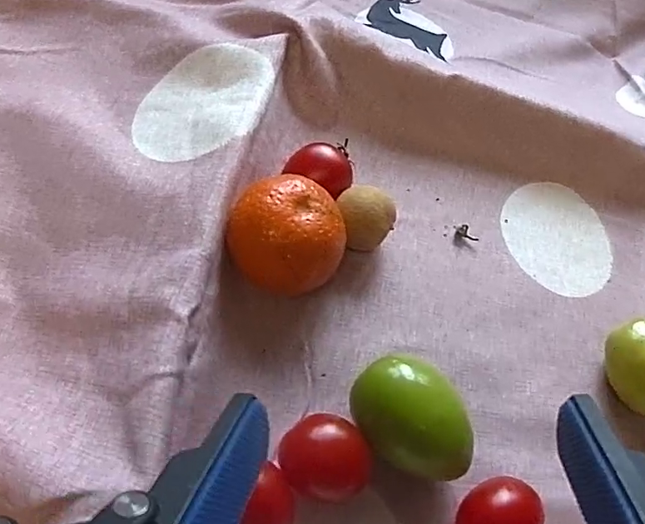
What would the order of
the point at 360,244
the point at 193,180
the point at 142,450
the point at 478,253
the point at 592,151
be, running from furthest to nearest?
1. the point at 592,151
2. the point at 478,253
3. the point at 360,244
4. the point at 193,180
5. the point at 142,450

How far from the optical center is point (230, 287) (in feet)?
0.58

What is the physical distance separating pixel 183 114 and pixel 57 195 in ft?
0.21

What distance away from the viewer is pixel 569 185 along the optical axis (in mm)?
255

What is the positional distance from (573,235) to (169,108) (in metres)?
0.20

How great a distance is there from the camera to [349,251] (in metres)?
0.21

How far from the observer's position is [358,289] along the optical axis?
0.20 m

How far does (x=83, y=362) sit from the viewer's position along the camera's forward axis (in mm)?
145

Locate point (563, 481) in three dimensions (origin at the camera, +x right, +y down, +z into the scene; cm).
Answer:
(8.8, 8.4, 16.4)

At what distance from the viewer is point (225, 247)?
0.576 ft

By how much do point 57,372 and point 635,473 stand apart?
158mm

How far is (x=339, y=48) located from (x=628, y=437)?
0.730 feet

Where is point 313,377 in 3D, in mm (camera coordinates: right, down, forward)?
(-4, 40, 175)

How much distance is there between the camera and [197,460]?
92mm

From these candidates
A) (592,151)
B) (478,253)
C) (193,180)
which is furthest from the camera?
(592,151)

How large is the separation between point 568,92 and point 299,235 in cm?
25.0

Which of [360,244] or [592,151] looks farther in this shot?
[592,151]

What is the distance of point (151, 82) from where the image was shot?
0.22 metres

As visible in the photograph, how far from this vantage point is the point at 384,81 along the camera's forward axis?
0.24 metres

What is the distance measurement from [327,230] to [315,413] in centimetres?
6.0

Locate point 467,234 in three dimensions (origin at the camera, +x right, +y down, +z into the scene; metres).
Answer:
(0.065, -0.013, 0.224)

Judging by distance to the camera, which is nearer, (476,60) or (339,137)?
(339,137)
